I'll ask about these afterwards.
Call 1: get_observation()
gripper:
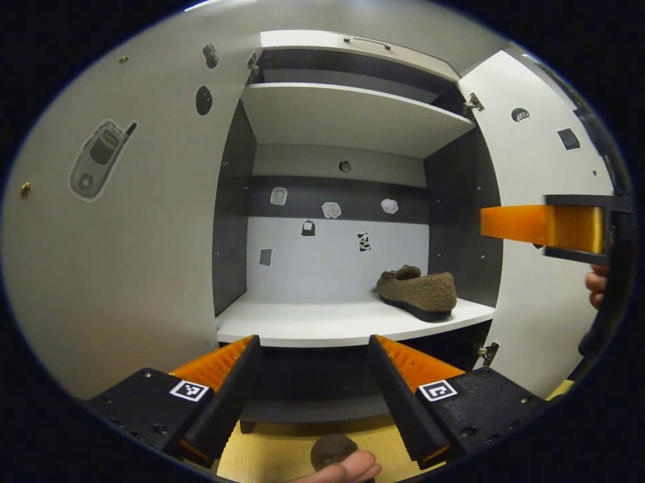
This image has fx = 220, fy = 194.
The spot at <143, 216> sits 10 cm from the camera.
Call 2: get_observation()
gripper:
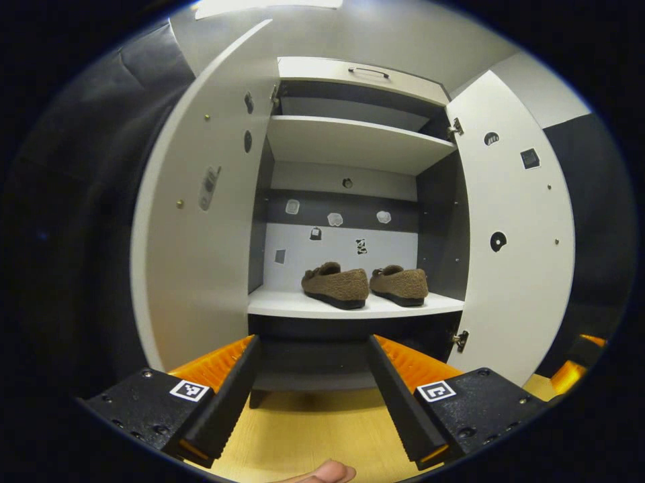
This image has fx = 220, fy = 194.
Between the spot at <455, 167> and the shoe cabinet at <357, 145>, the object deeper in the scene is the shoe cabinet at <357, 145>.
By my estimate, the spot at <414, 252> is 67 cm from the camera.
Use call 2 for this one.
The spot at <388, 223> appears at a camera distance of 66 cm.
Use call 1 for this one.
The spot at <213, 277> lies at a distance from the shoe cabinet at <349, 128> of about 45 cm.
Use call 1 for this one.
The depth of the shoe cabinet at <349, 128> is 43 cm.
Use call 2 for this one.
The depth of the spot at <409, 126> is 58 cm.
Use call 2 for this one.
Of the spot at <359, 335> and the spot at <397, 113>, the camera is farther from the spot at <359, 335>.
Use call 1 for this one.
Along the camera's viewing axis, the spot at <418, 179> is 55 cm out.
